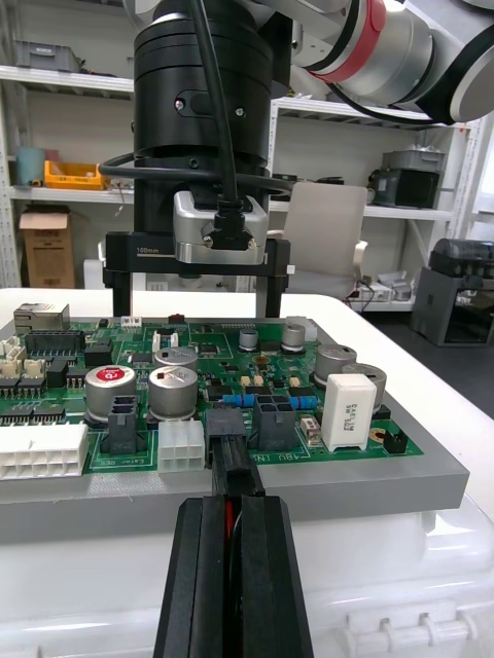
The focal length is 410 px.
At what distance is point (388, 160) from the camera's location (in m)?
2.884

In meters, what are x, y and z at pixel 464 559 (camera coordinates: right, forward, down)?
(0.083, 0.150, 0.087)

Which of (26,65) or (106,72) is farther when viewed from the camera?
(106,72)

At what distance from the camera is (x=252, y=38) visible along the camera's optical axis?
22.7 centimetres

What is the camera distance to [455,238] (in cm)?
276.0

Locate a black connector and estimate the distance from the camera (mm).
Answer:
(225,421), 137 mm

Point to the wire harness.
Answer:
[230, 507]

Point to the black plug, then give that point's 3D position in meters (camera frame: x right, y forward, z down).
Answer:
(232, 461), at (-0.003, 0.116, 0.038)

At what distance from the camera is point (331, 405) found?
140mm

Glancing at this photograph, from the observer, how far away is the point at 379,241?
10.400 ft

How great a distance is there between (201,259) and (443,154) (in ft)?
9.859

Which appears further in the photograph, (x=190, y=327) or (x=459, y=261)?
(x=459, y=261)

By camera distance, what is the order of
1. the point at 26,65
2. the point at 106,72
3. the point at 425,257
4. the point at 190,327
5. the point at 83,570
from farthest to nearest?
the point at 425,257 > the point at 106,72 > the point at 26,65 > the point at 190,327 > the point at 83,570

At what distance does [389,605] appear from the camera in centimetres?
14.0

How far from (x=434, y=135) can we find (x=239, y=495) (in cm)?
327.4

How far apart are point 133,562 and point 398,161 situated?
307.3 centimetres

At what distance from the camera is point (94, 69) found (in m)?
2.478

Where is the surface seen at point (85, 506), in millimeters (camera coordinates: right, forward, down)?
(-45, 116, 52)

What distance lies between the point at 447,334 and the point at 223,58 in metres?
2.900

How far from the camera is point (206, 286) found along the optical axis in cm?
290.3
